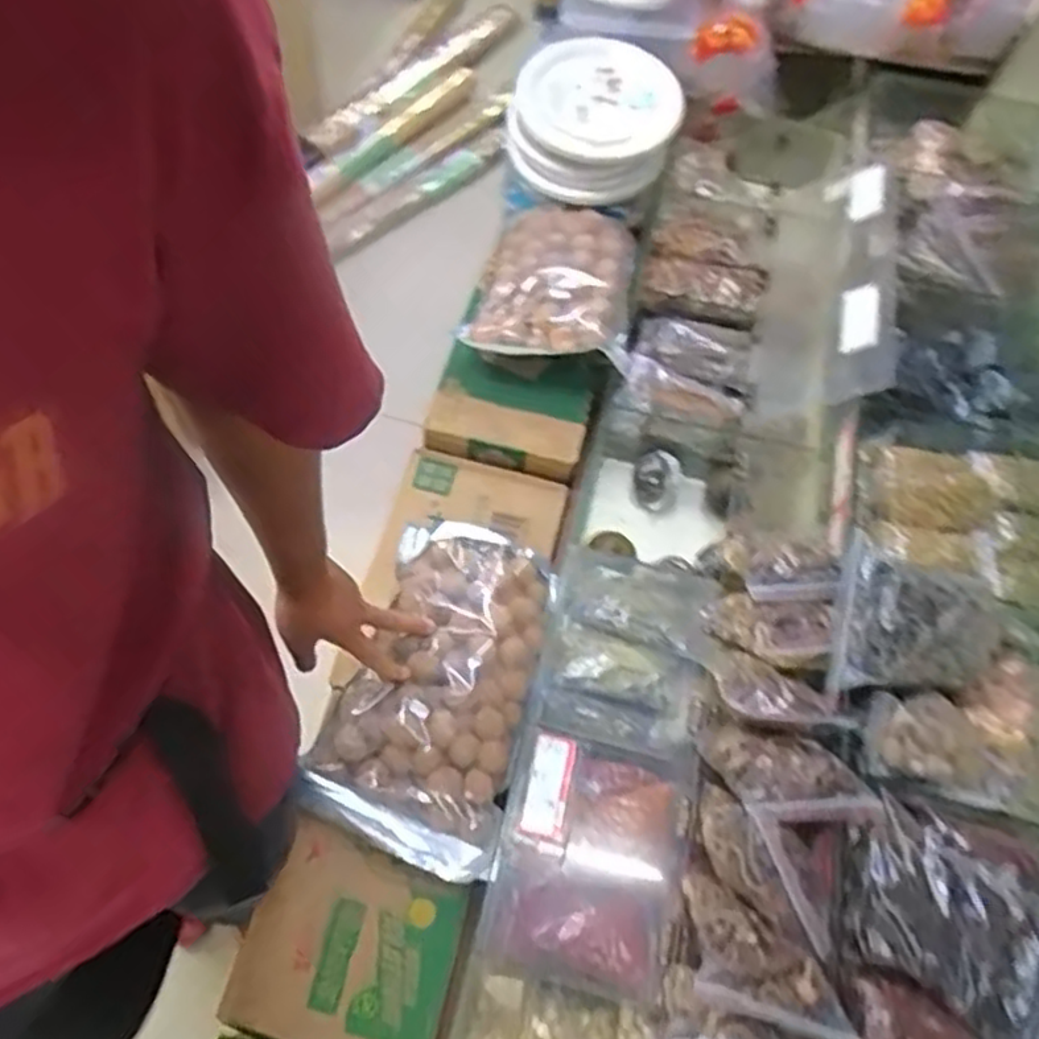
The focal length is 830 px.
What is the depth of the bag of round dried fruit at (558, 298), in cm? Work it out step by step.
Endpoints: (460, 329), (625, 349)
Actual size ≈ 21.9 cm
Size in the image = √((625 - 460)² + (349 - 329)²) = 166 px
Depth = focal length × actual size / size in the image = 830 × 21.9 / 166 = 109.5 cm
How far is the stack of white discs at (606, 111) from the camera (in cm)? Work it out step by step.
Endpoints: (505, 116), (684, 116)
Actual size ≈ 25.0 cm
Size in the image = 684 - 505 = 179 px
Depth = focal length × actual size / size in the image = 830 × 25.0 / 179 = 115.9 cm
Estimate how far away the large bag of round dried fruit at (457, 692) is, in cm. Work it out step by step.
Endpoints: (464, 522), (392, 858)
Actual size ≈ 34.4 cm
Size in the image = √((464 - 392)² + (858 - 522)²) = 344 px
Depth = focal length × actual size / size in the image = 830 × 34.4 / 344 = 83.0 cm
